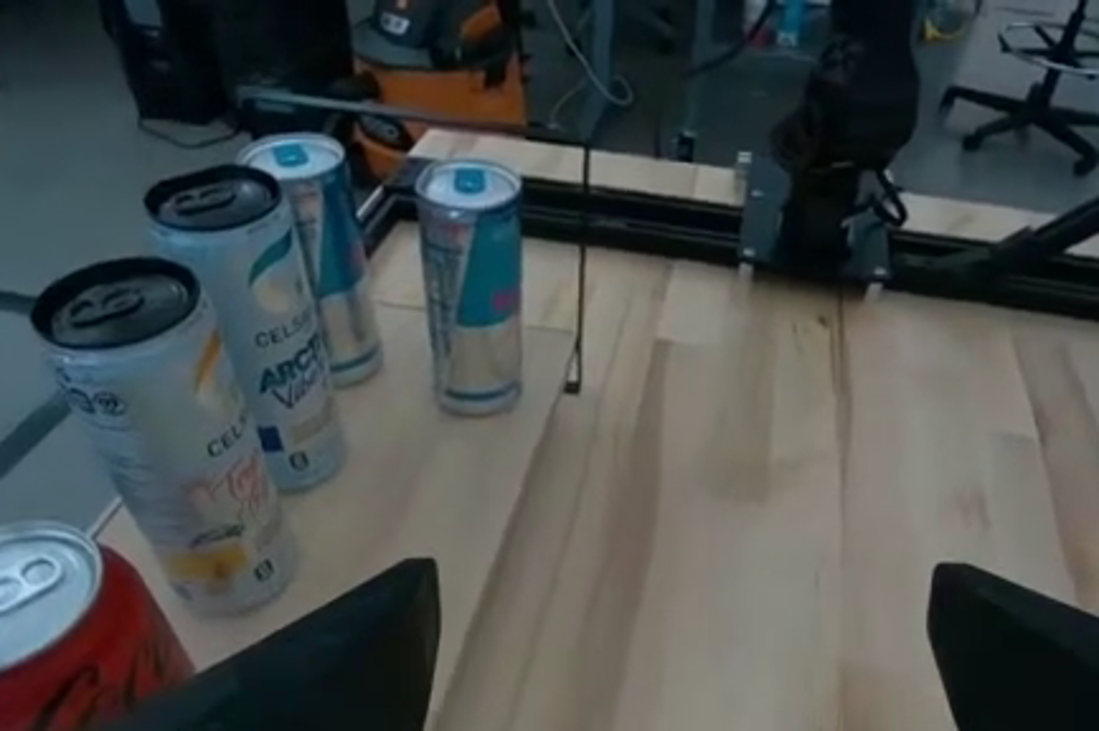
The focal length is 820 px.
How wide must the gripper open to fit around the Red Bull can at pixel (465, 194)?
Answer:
Around 5.0cm, I'd say.
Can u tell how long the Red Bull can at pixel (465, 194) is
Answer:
About 13.8cm.
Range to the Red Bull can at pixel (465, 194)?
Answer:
Approximately 39.9cm.
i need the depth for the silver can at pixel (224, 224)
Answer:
It's roughly 32.7cm from the lens.
